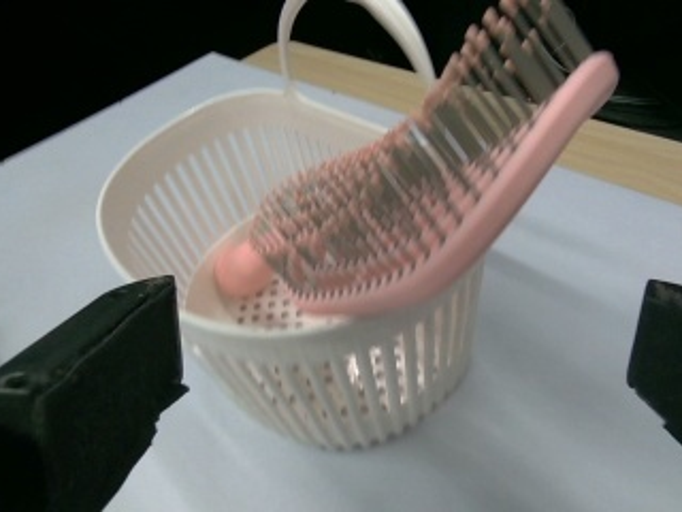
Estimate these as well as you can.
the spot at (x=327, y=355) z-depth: 0.139 meters
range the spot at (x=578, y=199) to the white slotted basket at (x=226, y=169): 0.211 meters
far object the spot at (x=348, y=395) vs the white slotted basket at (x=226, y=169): the white slotted basket at (x=226, y=169)
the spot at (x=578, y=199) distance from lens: 0.281 meters
